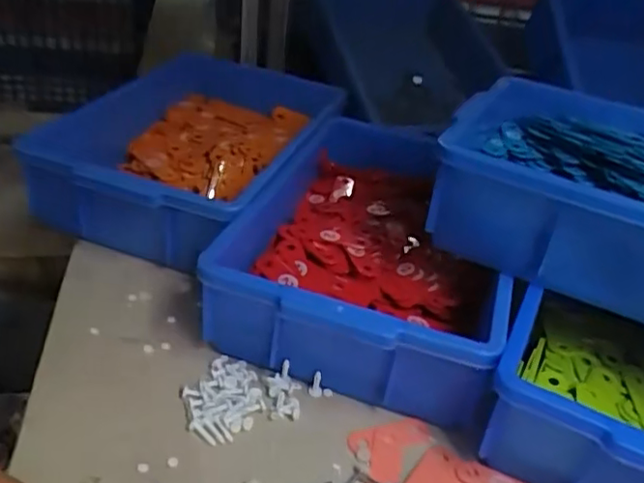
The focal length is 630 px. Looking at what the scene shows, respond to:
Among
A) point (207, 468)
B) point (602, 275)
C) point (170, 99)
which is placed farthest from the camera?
point (170, 99)

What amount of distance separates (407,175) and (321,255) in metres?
0.19

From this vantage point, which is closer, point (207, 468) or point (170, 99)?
point (207, 468)

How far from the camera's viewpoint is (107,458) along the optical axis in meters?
0.44

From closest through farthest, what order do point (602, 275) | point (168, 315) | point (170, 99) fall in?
point (602, 275)
point (168, 315)
point (170, 99)

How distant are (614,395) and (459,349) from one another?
0.19 m

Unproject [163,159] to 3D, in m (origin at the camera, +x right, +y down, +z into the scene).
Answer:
(-0.183, -0.095, 0.729)

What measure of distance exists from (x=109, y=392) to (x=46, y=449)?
0.07m

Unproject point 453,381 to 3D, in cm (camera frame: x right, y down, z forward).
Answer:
(9.8, 10.4, 46.9)

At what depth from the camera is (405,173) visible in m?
0.73

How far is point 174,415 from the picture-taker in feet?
1.58

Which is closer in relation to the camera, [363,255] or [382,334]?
[382,334]

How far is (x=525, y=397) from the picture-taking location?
1.401 feet

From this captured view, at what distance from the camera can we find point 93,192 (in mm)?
571

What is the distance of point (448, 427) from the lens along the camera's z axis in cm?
49.7

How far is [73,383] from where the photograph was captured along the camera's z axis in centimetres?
49.3

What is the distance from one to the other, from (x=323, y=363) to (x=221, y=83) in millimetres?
397

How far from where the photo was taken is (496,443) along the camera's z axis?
457mm

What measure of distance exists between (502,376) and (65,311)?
14.62 inches

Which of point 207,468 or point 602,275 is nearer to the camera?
point 207,468

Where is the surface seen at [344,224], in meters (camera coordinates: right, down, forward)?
(0.023, -0.017, 0.646)

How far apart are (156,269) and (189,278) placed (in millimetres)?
35

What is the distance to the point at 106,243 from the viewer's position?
0.63 meters
